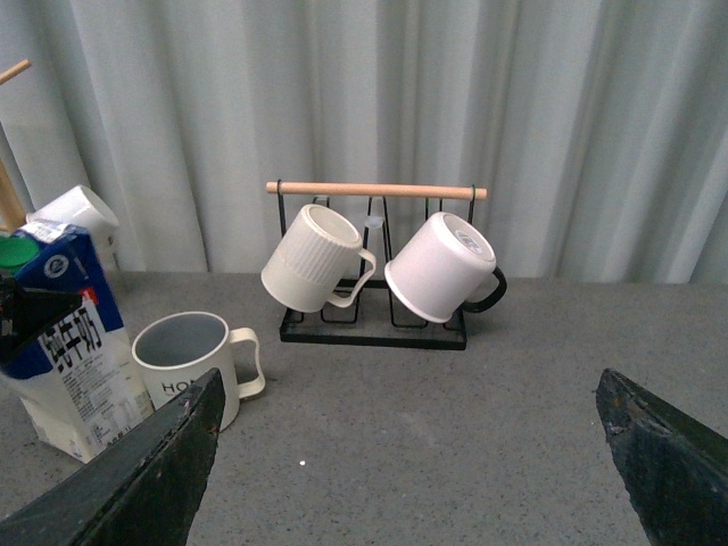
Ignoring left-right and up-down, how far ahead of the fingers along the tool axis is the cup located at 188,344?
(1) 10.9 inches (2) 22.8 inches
(1)
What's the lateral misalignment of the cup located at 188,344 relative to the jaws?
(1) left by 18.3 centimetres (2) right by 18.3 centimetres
(1)
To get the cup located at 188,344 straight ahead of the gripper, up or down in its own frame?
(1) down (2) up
(1)
